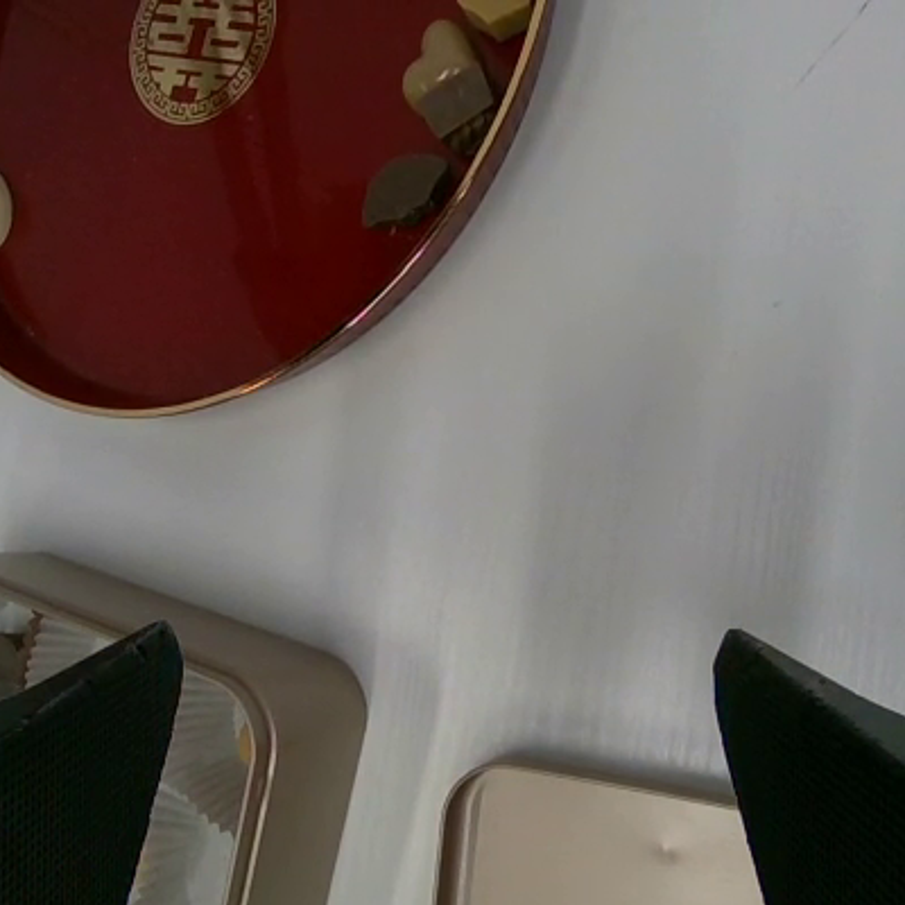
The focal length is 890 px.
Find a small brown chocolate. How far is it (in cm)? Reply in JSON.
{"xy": [408, 191], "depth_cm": 28.5}
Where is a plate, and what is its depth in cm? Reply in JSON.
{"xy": [188, 259], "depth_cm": 33.5}
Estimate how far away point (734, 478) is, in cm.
25.8
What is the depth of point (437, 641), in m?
0.295
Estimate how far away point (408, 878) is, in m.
0.298
